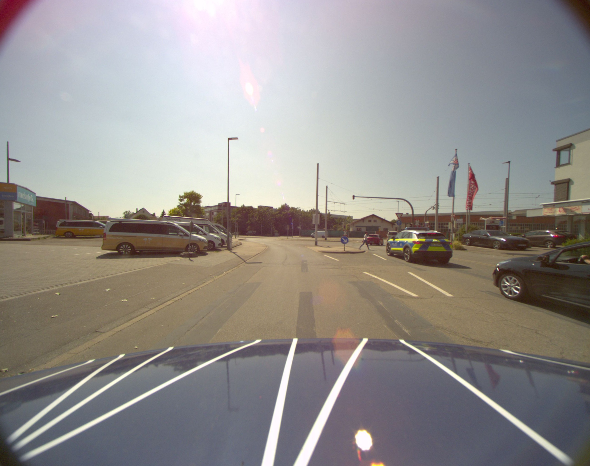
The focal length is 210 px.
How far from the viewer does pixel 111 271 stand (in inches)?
304

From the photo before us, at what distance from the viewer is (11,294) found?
16.3ft

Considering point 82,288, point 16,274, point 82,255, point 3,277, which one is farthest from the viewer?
point 82,255

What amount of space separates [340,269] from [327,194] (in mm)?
29880

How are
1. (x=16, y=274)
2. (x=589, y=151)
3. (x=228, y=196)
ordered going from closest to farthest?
1. (x=16, y=274)
2. (x=228, y=196)
3. (x=589, y=151)

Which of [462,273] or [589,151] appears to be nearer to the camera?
[462,273]

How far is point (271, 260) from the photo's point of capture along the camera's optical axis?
485 inches

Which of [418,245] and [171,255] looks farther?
[171,255]

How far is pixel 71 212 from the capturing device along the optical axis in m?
45.8

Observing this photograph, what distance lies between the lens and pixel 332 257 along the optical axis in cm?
1299

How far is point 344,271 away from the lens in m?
8.79

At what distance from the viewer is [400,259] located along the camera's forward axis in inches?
484

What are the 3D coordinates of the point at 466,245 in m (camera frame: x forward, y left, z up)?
(19.56, -16.10, -0.92)

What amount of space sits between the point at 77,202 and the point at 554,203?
77938 mm

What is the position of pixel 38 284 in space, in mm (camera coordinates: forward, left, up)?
(5804, 7229, -1377)

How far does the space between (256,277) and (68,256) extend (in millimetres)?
10544

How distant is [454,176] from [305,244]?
55.6ft

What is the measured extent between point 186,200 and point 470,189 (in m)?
66.3

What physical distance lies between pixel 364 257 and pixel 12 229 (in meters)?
27.7

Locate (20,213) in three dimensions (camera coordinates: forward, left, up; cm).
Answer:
(1858, 2473, 197)

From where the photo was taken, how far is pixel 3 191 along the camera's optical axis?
647 inches

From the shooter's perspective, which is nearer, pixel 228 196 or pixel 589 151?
pixel 228 196

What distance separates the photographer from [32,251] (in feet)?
38.0
